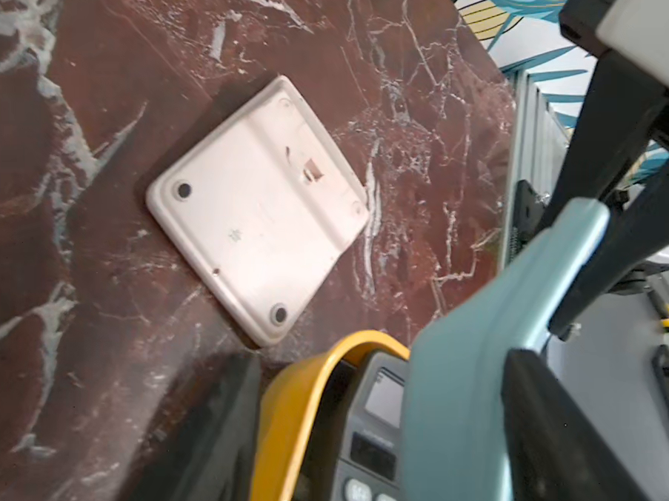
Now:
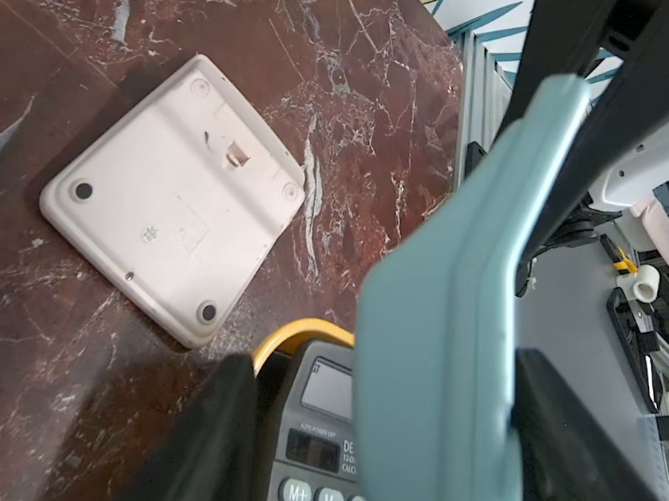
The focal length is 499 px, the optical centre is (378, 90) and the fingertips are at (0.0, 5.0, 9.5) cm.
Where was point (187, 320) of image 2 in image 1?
[261, 320]
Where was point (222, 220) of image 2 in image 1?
[296, 230]
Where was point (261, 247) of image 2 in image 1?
[328, 260]
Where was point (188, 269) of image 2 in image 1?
[265, 272]
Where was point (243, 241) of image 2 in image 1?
[313, 252]
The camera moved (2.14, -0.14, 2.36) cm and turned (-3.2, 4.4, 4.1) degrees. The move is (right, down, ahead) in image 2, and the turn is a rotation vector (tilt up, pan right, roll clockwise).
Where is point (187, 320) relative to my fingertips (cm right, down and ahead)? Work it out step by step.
In image 1: (261, 320)
Lens distortion: small
With the camera's turn undone = (261, 320) rotated by (3.2, -4.4, -4.1) degrees = (239, 300)
Shift in x = 239 - 187 = 52 px
Pixels from centre = 239 - 378 = -139 px
Depth = (focal length * move right - pixels from centre * move ahead) / shift = (499 * 2.14 - (-139) * 2.36) / 52 = (1067.86 - (-328.04)) / 52 = 1395.9 / 52 = 26.8 cm
Right of the camera ~ -10.3 cm
Down from the camera ~ 11.7 cm
Offset = (right, down, depth) - fingertips = (-10.3, 11.7, 26.8) - (0.0, 5.0, 9.5) = (-10.3, 6.7, 17.3) cm
Between the fingers? no
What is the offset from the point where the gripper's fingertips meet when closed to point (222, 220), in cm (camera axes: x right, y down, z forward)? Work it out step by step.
In image 1: (296, 230)
Lens distortion: small
With the camera's turn undone = (296, 230) rotated by (3.2, -4.4, -4.1) degrees = (267, 209)
Shift in x = 267 - 222 = 45 px
Pixels from centre = 267 - 378 = -111 px
Depth = (focal length * move right - pixels from centre * move ahead) / shift = (499 * 2.14 - (-111) * 2.36) / 45 = (1067.86 - (-261.96)) / 45 = 1329.82 / 45 = 29.6 cm
Right of the camera ~ -9.3 cm
Down from the camera ~ 7.2 cm
Offset = (right, down, depth) - fingertips = (-9.3, 7.2, 29.6) - (0.0, 5.0, 9.5) = (-9.3, 2.2, 20.1) cm
Between the fingers? no
